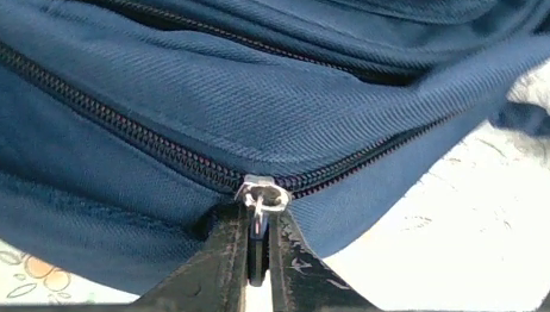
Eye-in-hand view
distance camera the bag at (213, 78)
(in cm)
12.9

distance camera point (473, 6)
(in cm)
16.0

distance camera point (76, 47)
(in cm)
13.2

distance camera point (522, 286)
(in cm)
31.1

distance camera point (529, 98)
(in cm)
35.7

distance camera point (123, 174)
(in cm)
14.2

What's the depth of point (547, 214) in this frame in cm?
33.5

